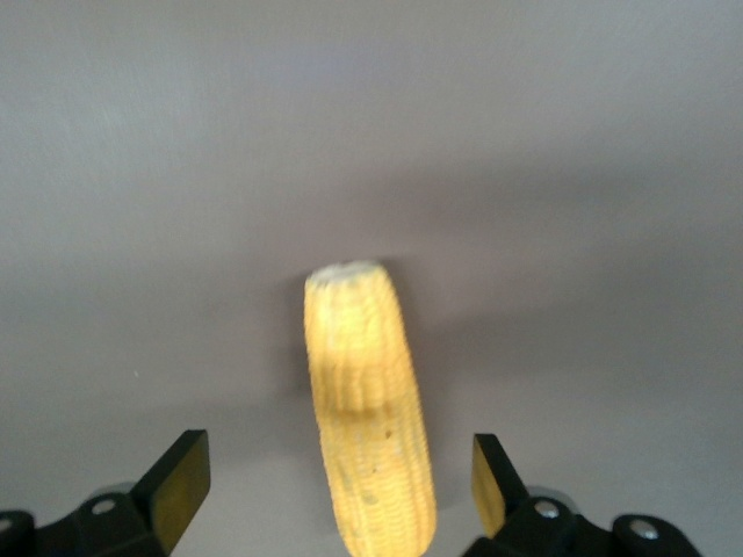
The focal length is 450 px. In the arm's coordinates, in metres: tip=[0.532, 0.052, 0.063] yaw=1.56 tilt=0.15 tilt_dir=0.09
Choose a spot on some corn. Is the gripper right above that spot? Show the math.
Corn: at (366, 418)
Spot straight below the gripper: (347, 403)
Gap right in the image ~ 0.008 m
Gap up in the image ~ -0.007 m
Image right, in the arm's axes = (cos(yaw), sin(yaw)) = (cos(1.56), sin(1.56)) = (0.011, 1.000)
Image up, in the arm's axes = (-sin(yaw), cos(yaw)) = (-1.000, 0.011)
Move = gap right * image right + gap up * image up = 0.008 * (0.011, 1.000) + (-0.007) * (-1.000, 0.011) = (0.007, 0.008) m
New position = tip + move = (0.532, 0.052) + (0.007, 0.008) = (0.539, 0.060) m
Length of the move = sqrt(0.007**2 + 0.008**2) = 0.011 m
Lined up (within 0.02 m)? 0.011 < 0.02, so yes
